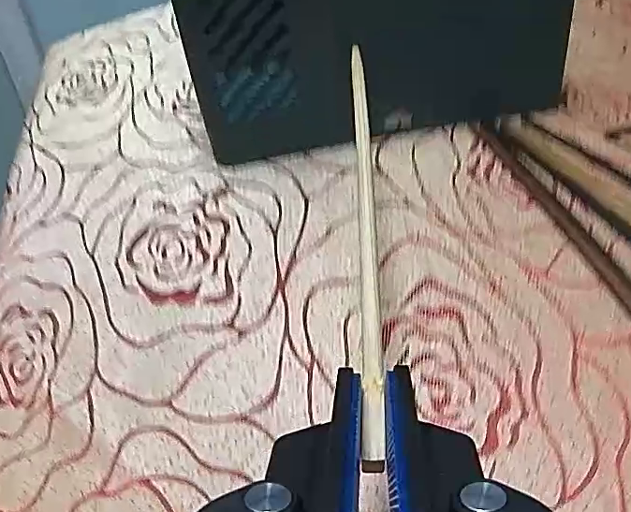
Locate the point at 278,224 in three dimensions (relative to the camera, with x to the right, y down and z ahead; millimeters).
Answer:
(-18, -16, 283)

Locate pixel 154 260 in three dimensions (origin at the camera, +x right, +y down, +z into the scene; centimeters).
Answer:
(-7.9, 0.2, 27.7)

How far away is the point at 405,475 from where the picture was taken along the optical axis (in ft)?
0.28

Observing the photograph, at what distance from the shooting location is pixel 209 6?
0.25m

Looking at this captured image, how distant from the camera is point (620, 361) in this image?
0.675ft

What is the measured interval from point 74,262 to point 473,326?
0.20 meters

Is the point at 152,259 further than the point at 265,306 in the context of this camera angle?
Yes

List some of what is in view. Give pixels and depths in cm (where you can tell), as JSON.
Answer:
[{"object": "light bamboo chopstick", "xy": [362, 225]}, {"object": "dark utensil holder", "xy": [392, 36], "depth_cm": 27.1}]

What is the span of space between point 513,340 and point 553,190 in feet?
0.31

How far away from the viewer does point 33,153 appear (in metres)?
0.36

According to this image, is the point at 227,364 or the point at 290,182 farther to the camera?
the point at 290,182

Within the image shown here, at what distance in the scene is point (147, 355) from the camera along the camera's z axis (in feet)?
0.79

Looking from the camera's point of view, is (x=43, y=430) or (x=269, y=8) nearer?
(x=43, y=430)

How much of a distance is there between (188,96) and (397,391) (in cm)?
31.6

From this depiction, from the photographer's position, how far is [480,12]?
266 mm

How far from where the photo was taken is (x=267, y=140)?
0.31 metres

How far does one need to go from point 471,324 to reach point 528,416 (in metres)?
0.05

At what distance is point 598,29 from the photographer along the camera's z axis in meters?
0.39
